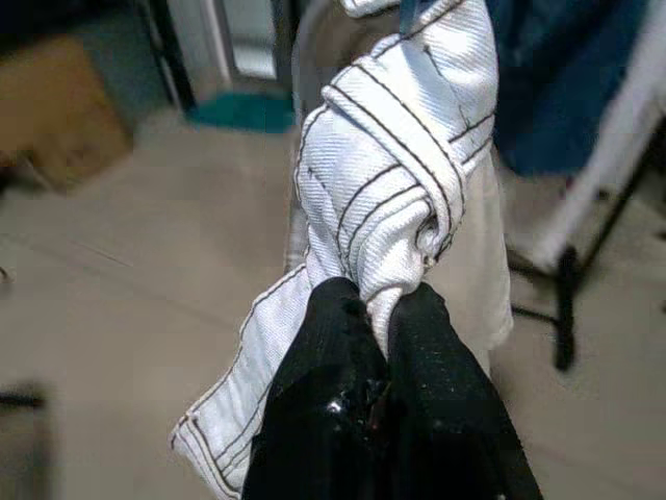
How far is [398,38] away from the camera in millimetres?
92

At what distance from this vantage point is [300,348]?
69 millimetres

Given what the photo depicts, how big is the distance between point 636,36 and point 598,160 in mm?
178

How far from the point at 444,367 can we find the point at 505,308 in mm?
143

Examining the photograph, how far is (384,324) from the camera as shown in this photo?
75mm

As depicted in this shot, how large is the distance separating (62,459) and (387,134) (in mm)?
1015

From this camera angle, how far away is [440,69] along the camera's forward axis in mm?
91

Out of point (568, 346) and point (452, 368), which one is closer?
point (452, 368)

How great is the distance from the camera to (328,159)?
0.306ft

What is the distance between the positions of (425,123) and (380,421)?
0.200 ft

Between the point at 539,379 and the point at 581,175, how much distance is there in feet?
1.425

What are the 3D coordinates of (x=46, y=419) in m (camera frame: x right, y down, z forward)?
(-0.600, 0.365, 0.866)

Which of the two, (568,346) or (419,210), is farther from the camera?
(568,346)

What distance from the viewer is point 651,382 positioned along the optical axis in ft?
2.819

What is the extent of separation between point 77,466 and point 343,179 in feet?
3.231

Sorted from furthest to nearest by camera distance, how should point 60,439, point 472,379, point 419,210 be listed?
point 60,439, point 419,210, point 472,379

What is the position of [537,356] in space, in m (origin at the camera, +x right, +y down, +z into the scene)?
(0.442, 0.243, 0.901)

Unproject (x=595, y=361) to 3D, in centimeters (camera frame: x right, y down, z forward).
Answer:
(56.2, 25.2, 88.9)

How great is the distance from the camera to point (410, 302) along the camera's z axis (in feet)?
0.248

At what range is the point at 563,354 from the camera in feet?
2.891

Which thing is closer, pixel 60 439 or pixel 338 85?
pixel 338 85

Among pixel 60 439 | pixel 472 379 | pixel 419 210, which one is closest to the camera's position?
pixel 472 379

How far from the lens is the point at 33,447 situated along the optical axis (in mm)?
835
